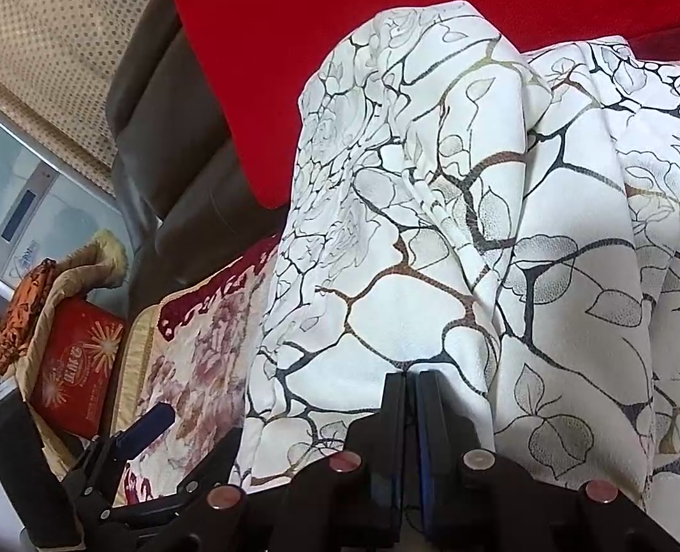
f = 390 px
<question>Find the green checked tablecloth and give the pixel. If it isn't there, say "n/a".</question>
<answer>n/a</answer>
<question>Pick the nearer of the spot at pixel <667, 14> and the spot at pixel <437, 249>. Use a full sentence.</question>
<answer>The nearer to the camera, of the spot at pixel <667, 14> and the spot at pixel <437, 249>, is the spot at pixel <437, 249>.</answer>
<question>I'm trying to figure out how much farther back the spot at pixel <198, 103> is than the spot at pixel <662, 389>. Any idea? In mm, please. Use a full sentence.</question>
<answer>The camera's distance to the spot at pixel <198, 103> is greater than its distance to the spot at pixel <662, 389> by 488 mm.</answer>
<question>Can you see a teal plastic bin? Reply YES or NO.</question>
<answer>NO</answer>
